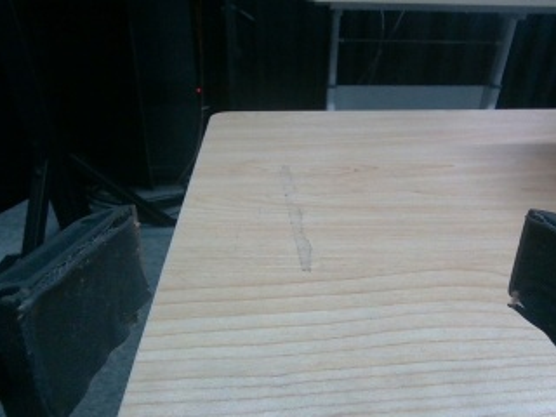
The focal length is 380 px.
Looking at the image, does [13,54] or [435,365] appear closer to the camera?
[435,365]

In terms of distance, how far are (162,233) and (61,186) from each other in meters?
0.37

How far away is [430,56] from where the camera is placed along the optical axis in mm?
1363

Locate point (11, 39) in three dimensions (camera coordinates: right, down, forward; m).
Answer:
(-0.489, -0.312, 0.707)

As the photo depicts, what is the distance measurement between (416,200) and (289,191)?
3.88 inches

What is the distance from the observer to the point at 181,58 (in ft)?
3.90

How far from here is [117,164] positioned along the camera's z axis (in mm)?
1356

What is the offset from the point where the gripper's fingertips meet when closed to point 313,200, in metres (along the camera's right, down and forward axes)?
(0.013, -0.014, 0.174)

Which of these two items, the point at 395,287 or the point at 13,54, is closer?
the point at 395,287

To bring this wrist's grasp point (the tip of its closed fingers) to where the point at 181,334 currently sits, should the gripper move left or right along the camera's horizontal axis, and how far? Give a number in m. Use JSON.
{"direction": "left", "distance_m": 0.059}

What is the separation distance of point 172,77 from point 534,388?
125.2 centimetres

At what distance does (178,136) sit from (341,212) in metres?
1.15

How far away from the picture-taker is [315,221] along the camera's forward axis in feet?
0.86

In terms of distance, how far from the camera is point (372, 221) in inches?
10.37

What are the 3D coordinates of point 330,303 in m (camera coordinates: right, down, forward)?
(0.028, 0.049, 0.196)

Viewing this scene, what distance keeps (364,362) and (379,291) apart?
0.160ft

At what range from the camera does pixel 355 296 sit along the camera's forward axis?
201mm

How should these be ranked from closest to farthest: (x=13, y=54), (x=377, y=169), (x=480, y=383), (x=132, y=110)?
(x=480, y=383), (x=377, y=169), (x=13, y=54), (x=132, y=110)

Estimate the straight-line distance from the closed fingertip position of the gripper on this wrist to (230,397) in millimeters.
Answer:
85

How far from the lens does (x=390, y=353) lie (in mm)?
169

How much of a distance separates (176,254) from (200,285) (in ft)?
0.11

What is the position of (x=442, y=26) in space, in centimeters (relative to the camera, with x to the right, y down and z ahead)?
(58.1, -64.2, 130.4)

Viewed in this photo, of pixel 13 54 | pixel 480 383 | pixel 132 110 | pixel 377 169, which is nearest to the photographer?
pixel 480 383

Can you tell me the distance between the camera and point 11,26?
704 mm

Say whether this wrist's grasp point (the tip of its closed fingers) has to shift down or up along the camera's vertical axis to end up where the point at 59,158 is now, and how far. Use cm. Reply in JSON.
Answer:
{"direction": "up", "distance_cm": 11.9}

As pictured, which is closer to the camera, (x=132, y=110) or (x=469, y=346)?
(x=469, y=346)

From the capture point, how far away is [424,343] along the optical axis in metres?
0.17
